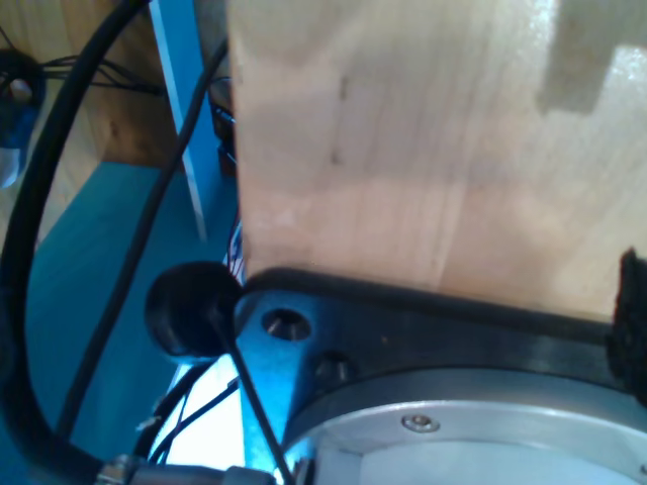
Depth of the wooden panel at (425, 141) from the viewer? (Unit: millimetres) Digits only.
105
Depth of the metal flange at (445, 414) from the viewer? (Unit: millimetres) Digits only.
136
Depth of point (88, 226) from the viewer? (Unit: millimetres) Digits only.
1220
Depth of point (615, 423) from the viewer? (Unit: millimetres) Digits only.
128
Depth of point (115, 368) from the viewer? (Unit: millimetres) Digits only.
1015
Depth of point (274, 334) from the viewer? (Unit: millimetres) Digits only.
141
